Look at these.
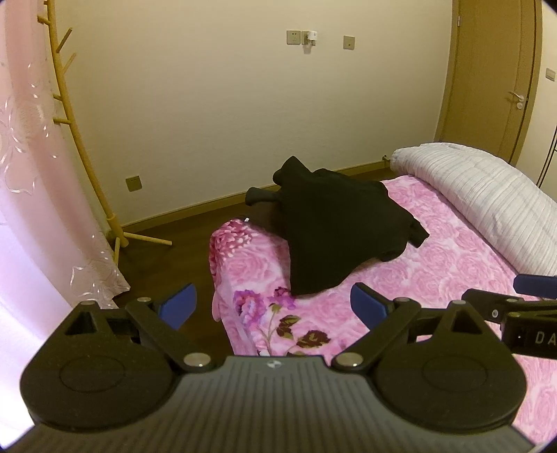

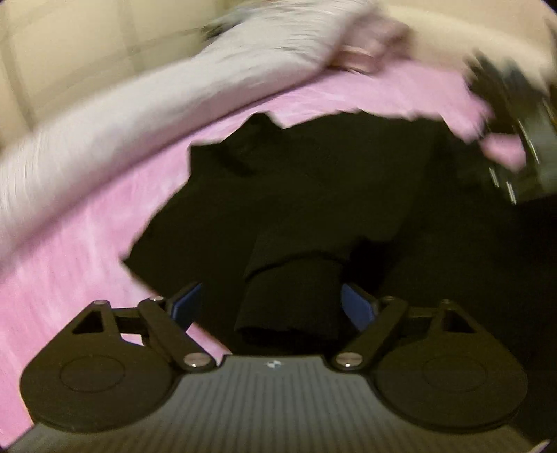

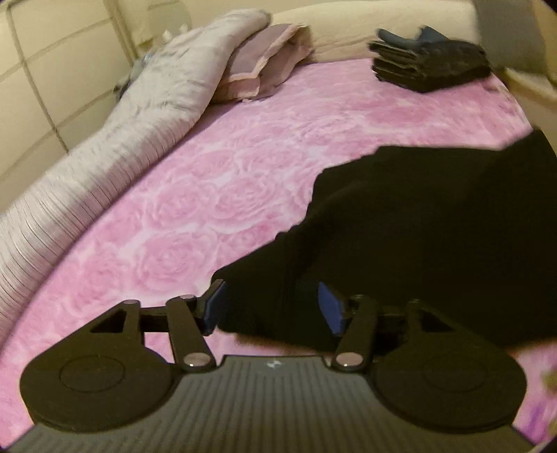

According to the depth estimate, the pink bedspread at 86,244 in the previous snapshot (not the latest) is 0.32 m from the camera.
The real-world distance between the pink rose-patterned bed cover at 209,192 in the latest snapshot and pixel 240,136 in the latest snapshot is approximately 0.21 m.
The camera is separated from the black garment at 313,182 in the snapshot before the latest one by 0.34 m.
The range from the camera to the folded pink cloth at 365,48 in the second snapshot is 0.70 m.
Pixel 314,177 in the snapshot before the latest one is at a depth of 0.35 m.
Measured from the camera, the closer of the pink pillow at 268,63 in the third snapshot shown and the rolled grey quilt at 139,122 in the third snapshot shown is the rolled grey quilt.
